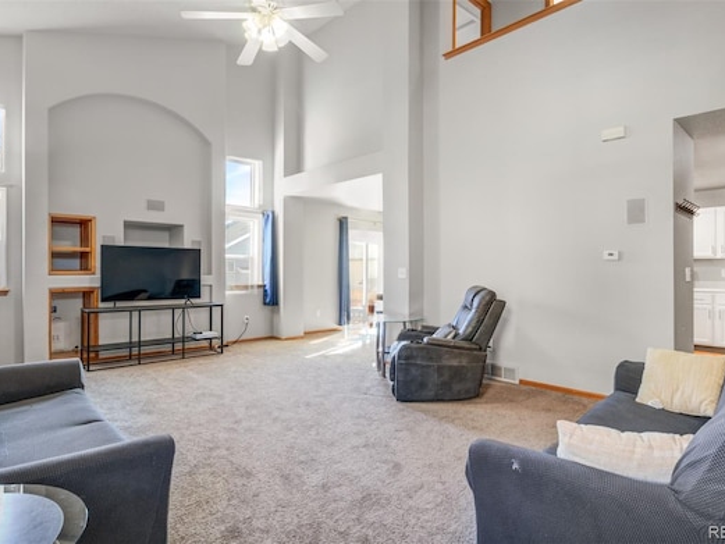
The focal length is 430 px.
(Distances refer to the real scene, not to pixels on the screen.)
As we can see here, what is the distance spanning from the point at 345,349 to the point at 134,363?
2838 millimetres

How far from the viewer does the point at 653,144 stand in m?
3.75

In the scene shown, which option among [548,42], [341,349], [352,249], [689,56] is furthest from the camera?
[352,249]

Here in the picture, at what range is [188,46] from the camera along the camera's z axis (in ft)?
20.6

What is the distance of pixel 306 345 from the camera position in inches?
267

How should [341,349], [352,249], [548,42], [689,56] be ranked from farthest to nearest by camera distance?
[352,249], [341,349], [548,42], [689,56]

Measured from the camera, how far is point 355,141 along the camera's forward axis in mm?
6550

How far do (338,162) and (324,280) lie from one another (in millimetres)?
2491

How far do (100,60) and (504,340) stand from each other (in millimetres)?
6120

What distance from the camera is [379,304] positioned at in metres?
8.66

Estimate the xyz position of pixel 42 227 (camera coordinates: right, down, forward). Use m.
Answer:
(-3.88, -0.54, 5.18)

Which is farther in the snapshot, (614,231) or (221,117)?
(221,117)

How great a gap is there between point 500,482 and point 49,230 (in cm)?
589

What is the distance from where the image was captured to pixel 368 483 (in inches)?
94.3

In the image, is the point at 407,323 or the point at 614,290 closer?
the point at 614,290

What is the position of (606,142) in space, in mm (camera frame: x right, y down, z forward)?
(2221, -1182, 4016)

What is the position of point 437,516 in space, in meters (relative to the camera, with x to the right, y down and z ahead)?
(0.36, 1.17, 2.07)

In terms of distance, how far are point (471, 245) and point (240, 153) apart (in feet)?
13.7

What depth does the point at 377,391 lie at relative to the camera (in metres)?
4.25

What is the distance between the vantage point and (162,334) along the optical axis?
6.21 meters

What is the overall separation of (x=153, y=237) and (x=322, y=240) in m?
2.91

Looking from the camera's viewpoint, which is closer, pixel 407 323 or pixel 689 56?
pixel 689 56

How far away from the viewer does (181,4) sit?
5.17 metres
